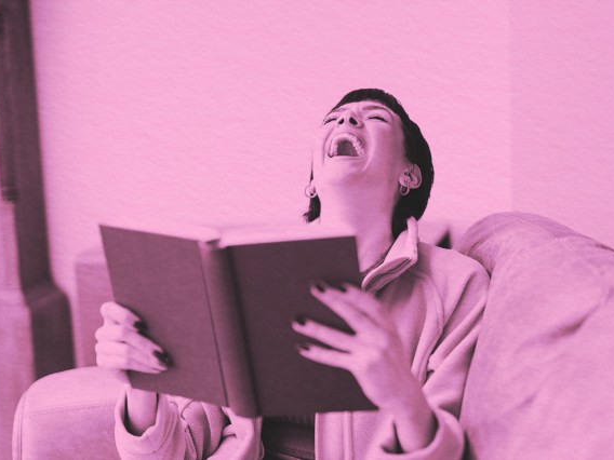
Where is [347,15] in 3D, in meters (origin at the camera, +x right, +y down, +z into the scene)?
(0.13, -0.68, 1.91)

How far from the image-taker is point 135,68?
7.03 feet

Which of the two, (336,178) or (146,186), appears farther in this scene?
(146,186)

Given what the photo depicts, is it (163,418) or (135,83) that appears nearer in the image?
(163,418)

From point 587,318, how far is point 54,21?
2155 mm

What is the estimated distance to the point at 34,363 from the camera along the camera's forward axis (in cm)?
202

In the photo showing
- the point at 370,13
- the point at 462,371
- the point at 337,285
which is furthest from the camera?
the point at 370,13

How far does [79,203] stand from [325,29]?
1.12 meters

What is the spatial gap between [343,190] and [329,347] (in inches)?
15.3

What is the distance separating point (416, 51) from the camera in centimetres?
183

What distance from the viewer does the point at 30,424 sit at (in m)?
1.21

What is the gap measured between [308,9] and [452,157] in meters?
0.67

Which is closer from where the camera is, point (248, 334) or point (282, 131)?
point (248, 334)

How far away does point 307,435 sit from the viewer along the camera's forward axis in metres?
1.00

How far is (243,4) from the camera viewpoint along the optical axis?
202 cm

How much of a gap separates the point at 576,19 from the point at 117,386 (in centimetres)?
129

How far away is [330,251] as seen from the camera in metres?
0.63

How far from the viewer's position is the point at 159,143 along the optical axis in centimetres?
215

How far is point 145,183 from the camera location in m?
2.17

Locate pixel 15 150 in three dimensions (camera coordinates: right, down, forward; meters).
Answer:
(-0.98, -0.27, 2.03)

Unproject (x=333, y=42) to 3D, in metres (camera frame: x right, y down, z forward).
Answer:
(0.08, -0.60, 1.92)

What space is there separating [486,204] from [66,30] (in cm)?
160

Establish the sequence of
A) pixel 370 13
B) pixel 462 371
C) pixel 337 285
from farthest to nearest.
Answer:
pixel 370 13
pixel 462 371
pixel 337 285
